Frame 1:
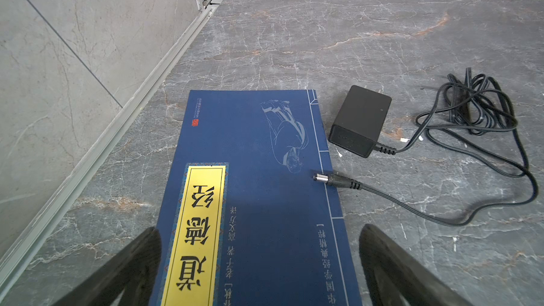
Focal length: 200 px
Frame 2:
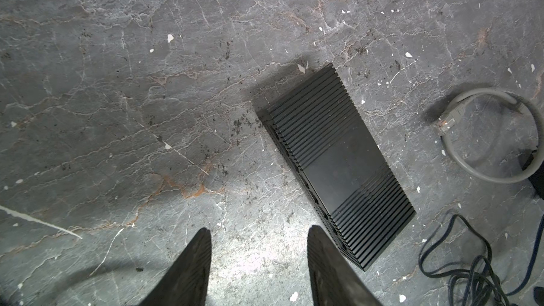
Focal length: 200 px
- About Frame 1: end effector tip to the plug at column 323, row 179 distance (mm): 75
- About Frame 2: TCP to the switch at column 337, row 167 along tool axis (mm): 64
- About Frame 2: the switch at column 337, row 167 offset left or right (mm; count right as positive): 62
